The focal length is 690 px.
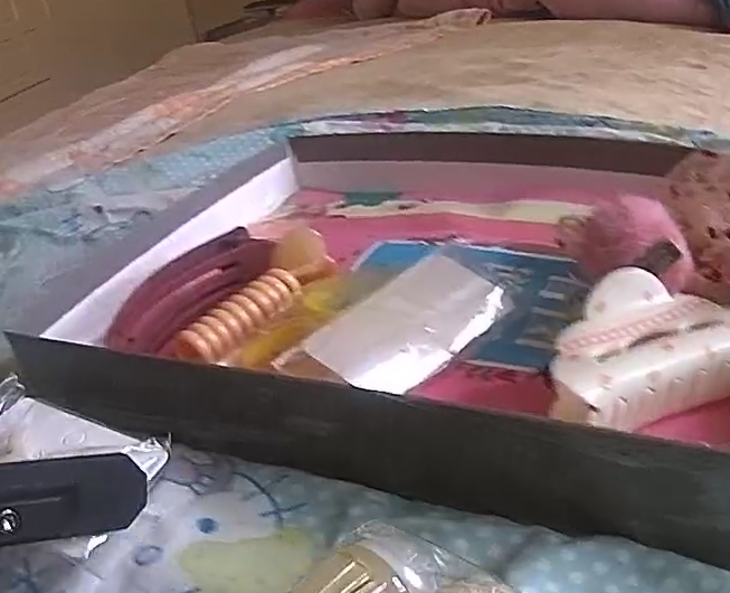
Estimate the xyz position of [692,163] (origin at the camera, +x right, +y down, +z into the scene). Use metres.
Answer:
(0.130, -0.060, 0.255)

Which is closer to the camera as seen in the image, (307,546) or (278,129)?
(307,546)

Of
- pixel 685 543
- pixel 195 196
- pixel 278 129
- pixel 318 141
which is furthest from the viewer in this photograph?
pixel 278 129

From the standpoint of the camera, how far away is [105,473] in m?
0.15

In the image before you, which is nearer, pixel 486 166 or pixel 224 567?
pixel 224 567

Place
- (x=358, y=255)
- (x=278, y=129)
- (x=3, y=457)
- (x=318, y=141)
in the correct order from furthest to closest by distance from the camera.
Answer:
(x=278, y=129)
(x=318, y=141)
(x=358, y=255)
(x=3, y=457)

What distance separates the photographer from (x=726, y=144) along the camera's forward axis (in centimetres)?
40.7

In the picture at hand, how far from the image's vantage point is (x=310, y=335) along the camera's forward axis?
0.25m

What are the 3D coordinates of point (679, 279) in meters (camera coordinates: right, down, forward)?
(0.104, -0.010, 0.213)

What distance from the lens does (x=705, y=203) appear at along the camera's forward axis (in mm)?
246

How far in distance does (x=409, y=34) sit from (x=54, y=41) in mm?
1803

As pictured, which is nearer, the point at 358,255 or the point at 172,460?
the point at 172,460

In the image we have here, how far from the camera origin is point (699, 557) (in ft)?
0.48

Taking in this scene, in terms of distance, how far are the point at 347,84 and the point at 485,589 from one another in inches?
27.87

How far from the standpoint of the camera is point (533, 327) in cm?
25.3

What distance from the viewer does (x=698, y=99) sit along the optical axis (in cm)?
54.1

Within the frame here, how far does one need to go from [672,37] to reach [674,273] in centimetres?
85.8

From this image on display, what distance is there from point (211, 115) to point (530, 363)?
0.61 metres

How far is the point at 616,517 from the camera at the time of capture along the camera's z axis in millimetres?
153

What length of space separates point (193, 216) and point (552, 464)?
262 mm

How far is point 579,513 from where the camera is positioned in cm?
15.8

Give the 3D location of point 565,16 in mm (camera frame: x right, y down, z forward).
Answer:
(347, -529, 1150)

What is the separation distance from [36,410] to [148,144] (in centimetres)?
58.5
